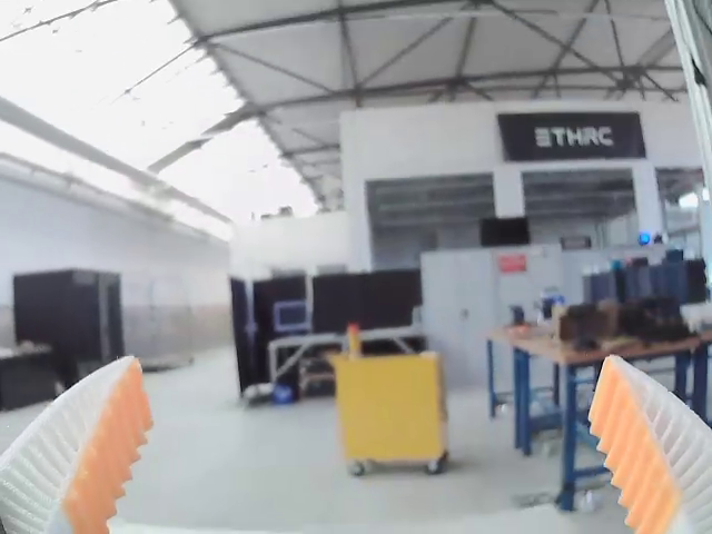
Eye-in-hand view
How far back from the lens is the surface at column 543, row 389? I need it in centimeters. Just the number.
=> 635.5
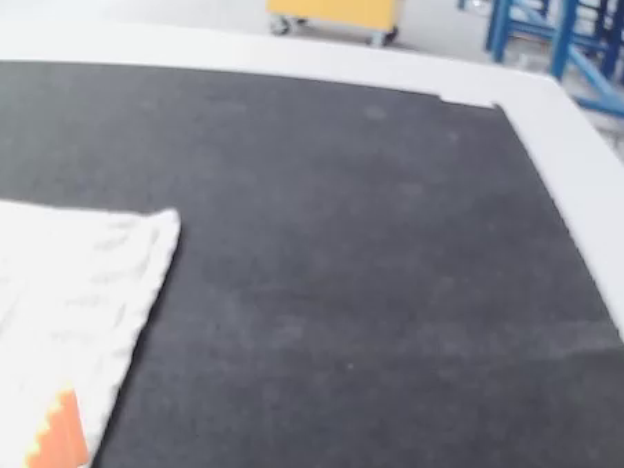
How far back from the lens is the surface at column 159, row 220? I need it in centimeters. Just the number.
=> 53.8
